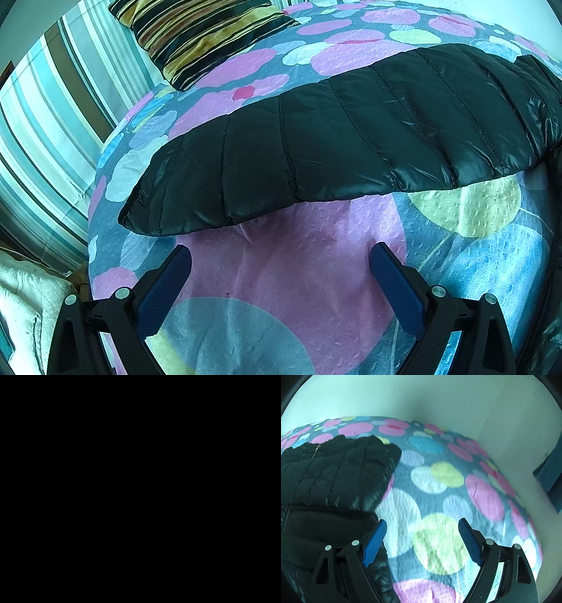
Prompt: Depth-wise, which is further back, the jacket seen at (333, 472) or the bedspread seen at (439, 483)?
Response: bedspread

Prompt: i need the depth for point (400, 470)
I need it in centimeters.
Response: 23.7

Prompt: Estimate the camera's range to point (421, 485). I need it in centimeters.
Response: 22.5

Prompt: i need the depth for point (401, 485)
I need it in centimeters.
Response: 21.1

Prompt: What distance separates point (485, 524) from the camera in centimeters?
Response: 20.7

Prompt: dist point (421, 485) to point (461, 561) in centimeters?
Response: 16.5

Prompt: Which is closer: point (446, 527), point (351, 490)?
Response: point (351, 490)

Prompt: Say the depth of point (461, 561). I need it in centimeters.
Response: 14.0

